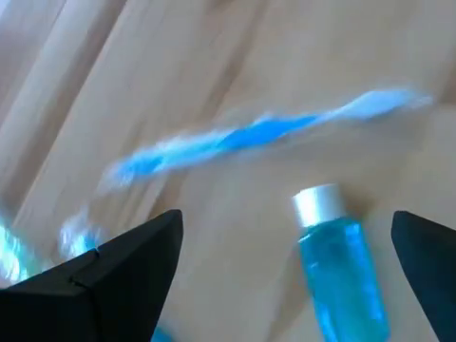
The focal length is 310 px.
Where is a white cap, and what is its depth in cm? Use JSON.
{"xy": [318, 203], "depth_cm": 17.4}
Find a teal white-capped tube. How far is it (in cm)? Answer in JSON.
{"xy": [335, 255], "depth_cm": 17.2}
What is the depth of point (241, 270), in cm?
19.3
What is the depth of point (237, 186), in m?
0.198
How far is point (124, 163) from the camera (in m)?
0.206
